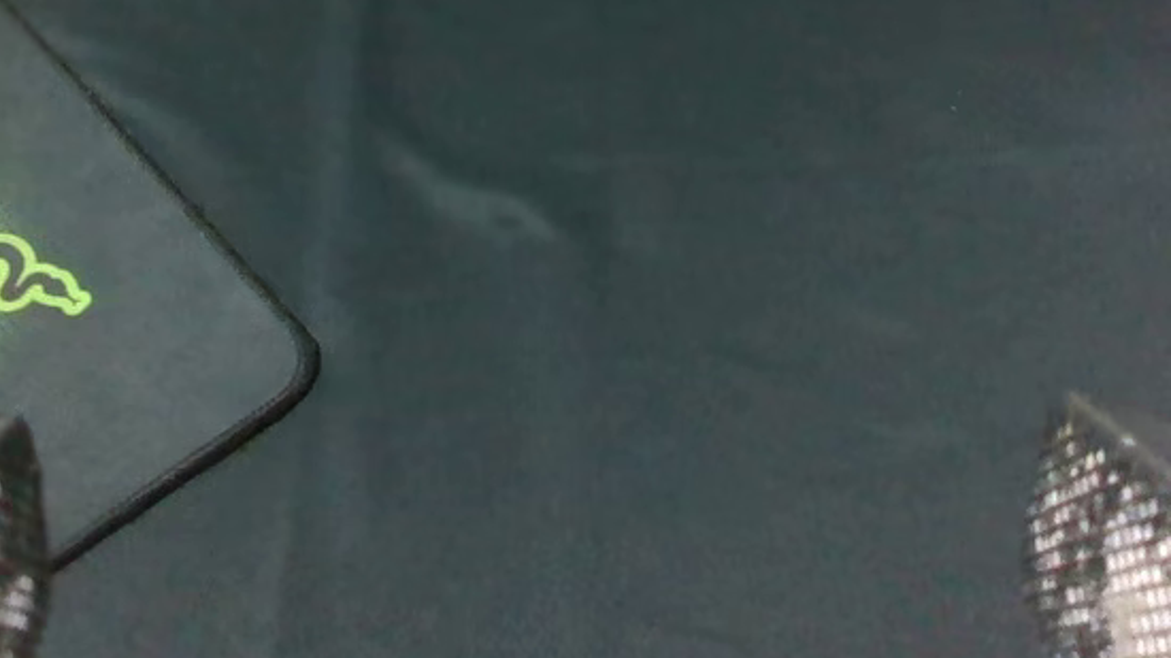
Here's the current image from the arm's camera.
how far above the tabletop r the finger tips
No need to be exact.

The tips are 9 inches up.

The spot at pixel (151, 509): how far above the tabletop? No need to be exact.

Its height is 0 inches.

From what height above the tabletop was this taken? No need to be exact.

It's 14 inches up.

